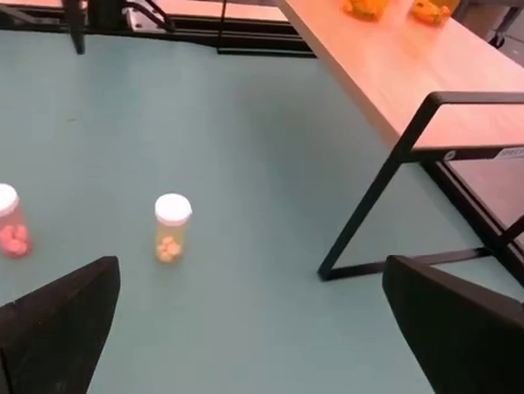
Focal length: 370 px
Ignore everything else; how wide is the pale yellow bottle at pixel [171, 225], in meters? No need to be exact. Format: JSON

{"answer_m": 0.02}

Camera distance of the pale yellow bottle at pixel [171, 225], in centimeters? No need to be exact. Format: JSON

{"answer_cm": 27}

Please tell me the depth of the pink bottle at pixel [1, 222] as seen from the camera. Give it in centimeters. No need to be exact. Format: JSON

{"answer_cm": 25}

